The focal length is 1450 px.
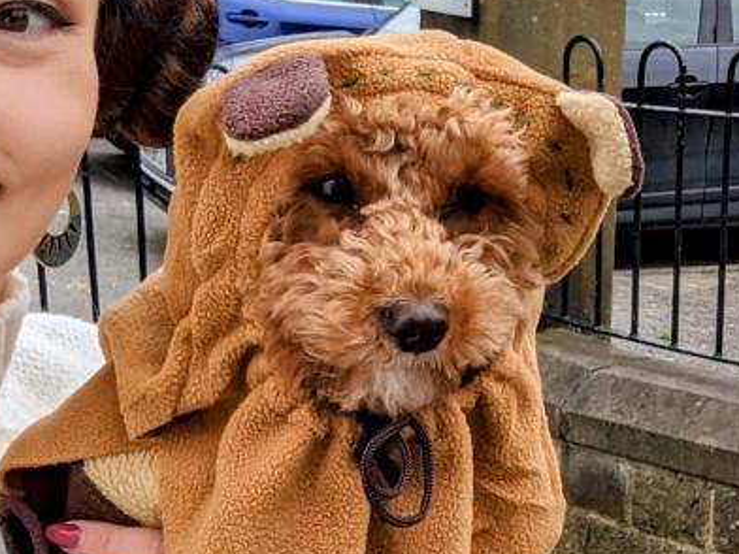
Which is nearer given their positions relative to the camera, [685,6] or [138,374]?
[138,374]

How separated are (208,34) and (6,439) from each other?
1.63 ft

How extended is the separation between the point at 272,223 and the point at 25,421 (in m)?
0.50

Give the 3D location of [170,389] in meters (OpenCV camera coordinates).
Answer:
(-0.18, 0.10, 1.34)

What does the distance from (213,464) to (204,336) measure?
0.12m

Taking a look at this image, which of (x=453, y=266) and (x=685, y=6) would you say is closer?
(x=453, y=266)

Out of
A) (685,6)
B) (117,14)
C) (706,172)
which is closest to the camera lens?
(117,14)

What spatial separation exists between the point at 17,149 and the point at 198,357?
244 mm

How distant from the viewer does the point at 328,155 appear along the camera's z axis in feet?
4.32

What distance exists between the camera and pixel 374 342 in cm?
124

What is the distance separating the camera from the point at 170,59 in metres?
1.60

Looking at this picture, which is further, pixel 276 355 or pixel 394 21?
pixel 394 21

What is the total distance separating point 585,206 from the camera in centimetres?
144

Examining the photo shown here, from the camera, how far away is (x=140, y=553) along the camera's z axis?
1366 millimetres

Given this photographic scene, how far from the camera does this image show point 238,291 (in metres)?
1.32

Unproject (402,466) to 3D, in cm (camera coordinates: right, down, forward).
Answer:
(3, 17, 133)

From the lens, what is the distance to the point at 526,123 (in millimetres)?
1399

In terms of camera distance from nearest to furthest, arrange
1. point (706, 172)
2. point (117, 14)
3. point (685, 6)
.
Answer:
point (117, 14) → point (706, 172) → point (685, 6)

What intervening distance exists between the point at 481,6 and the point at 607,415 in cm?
137

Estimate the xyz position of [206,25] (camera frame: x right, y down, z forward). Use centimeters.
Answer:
(-18, -28, 161)

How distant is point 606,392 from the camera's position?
171 inches

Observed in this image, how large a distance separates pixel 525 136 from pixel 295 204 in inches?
9.4

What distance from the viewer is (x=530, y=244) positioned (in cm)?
138
